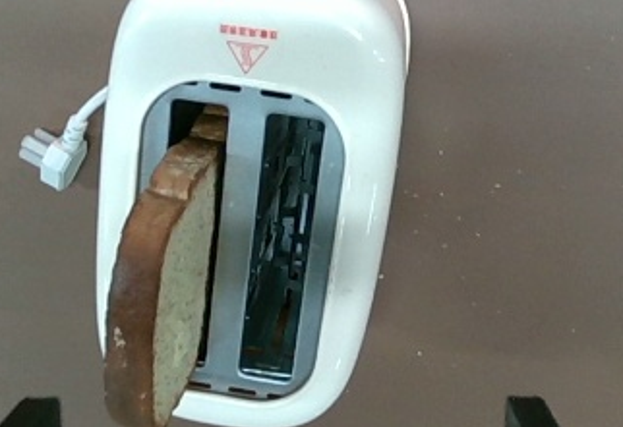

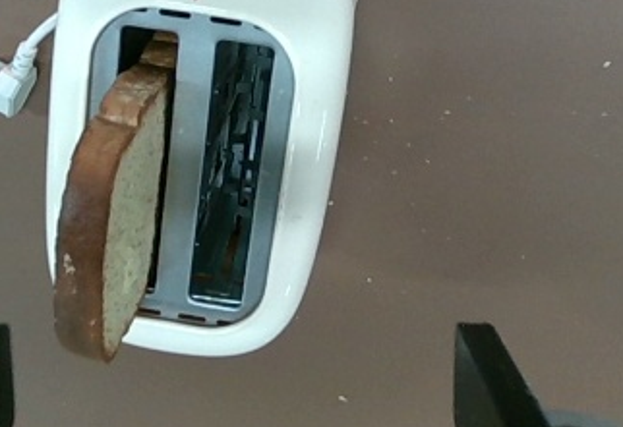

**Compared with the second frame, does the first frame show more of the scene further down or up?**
up

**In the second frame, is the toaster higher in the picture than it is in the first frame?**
yes

